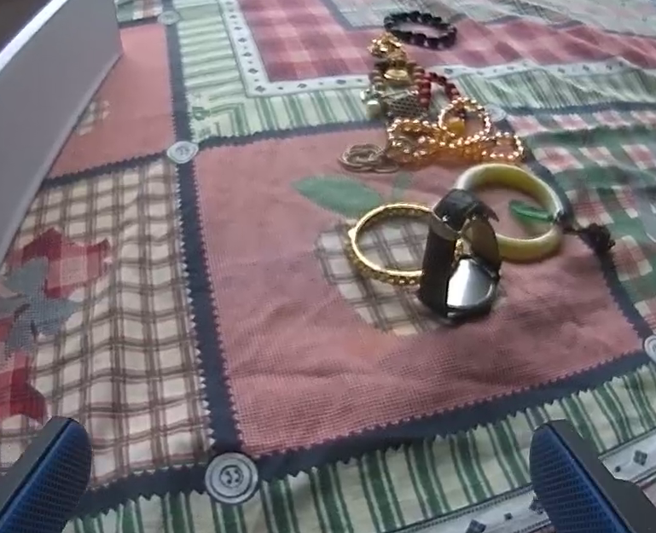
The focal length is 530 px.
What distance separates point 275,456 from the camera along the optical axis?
0.734 ft

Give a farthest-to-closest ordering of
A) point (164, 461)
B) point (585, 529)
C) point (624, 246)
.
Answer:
point (624, 246)
point (164, 461)
point (585, 529)

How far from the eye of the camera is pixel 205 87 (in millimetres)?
420

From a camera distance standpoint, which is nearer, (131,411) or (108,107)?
(131,411)

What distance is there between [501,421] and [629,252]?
0.542 feet

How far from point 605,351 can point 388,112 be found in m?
0.242

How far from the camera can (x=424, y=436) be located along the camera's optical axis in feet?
0.767

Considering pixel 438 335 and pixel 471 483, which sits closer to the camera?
pixel 471 483

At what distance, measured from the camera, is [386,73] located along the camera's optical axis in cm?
43.4

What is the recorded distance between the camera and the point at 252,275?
298 mm

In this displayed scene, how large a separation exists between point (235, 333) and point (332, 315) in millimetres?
53

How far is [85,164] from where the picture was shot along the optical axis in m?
0.357

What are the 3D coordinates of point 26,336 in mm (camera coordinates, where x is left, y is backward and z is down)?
(171, -263, 40)

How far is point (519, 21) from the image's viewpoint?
0.523 m

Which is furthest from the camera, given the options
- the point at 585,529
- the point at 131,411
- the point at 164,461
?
the point at 131,411

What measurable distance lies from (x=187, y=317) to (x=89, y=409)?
7.5 centimetres

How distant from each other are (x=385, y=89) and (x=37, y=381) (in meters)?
0.336

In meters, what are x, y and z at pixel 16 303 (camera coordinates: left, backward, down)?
(0.186, -0.275, 0.021)

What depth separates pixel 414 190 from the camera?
0.347 m

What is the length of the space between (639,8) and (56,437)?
86.2 cm

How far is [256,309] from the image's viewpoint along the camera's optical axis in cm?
28.3

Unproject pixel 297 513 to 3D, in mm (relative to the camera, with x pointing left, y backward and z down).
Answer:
(13, -211, 107)

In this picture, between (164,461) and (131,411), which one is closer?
(164,461)
